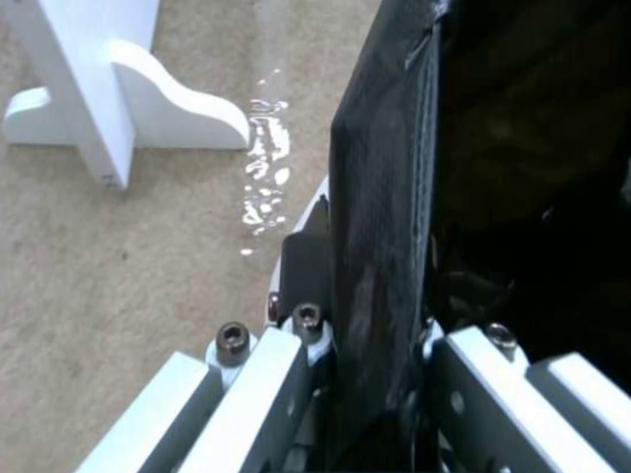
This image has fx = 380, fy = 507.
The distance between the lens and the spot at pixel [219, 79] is 504 millimetres.
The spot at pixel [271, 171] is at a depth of 463 millimetres.
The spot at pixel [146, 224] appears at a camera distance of 423 millimetres.
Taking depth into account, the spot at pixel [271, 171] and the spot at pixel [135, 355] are 218 millimetres apart.
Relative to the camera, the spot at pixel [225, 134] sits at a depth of 449 millimetres.
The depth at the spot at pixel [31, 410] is 345 millimetres.
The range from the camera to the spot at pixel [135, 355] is 373 millimetres.
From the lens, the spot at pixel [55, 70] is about 284 millimetres away.
